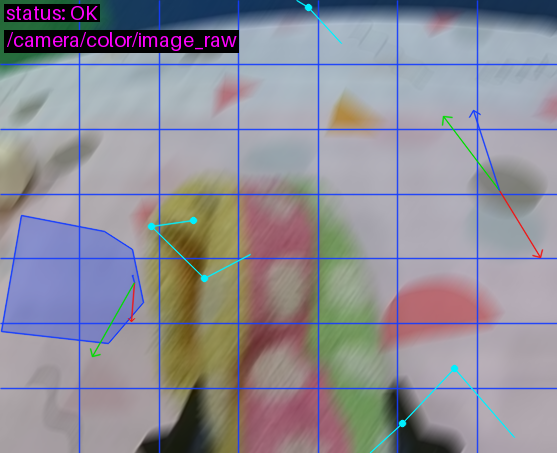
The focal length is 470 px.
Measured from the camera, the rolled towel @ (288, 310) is 11 cm away.
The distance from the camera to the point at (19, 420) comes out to 13 cm.
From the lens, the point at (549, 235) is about 16 cm away.
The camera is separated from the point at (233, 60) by 29 cm.
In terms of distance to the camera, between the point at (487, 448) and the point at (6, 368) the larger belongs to the point at (6, 368).
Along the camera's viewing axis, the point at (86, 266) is 18 cm out.
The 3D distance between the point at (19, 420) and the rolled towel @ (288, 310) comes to 10 cm.
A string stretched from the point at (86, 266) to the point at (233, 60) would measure 18 cm.
